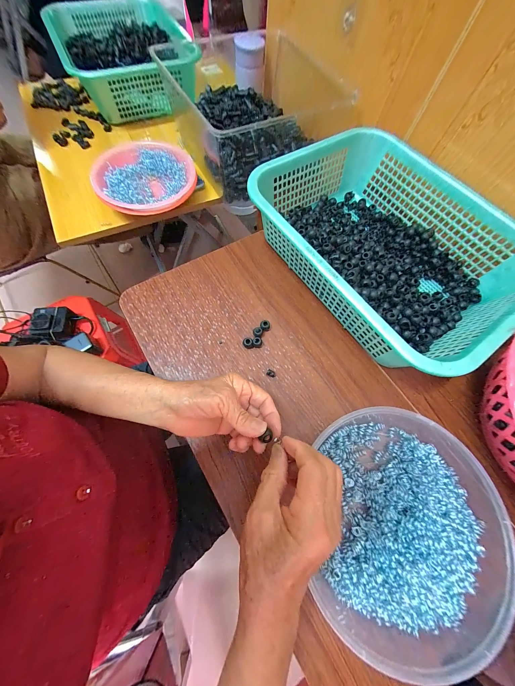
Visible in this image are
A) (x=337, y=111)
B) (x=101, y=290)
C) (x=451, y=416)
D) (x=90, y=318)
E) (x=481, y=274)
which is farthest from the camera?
(x=101, y=290)

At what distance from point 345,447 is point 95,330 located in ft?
2.282

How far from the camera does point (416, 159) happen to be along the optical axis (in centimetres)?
39.4

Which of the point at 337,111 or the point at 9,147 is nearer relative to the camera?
the point at 337,111

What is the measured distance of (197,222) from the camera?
0.754m

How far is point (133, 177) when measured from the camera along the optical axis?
48.7 centimetres

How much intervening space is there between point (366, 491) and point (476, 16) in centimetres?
64.7

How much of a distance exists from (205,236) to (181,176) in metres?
0.336

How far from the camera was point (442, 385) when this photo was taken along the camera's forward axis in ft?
1.107

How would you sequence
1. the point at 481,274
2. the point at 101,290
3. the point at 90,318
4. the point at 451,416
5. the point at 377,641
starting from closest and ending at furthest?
1. the point at 377,641
2. the point at 451,416
3. the point at 481,274
4. the point at 90,318
5. the point at 101,290

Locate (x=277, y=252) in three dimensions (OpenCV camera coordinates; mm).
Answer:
(35, -162, 400)

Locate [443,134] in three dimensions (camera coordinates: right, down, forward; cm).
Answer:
(32.3, -36.1, 38.7)

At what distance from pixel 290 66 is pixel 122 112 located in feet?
1.683

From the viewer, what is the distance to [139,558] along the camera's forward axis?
0.278 meters

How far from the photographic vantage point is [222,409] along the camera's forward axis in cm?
22.6

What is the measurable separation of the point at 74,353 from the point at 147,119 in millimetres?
724

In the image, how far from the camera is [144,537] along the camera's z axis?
0.290 metres

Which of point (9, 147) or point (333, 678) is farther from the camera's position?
point (9, 147)

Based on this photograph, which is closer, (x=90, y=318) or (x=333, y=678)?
(x=333, y=678)

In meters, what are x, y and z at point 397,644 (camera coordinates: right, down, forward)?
(0.134, 0.289, 0.213)

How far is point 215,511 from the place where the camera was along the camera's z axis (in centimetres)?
37.4

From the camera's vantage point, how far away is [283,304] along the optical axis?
37.6 centimetres

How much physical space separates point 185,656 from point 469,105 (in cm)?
134.6
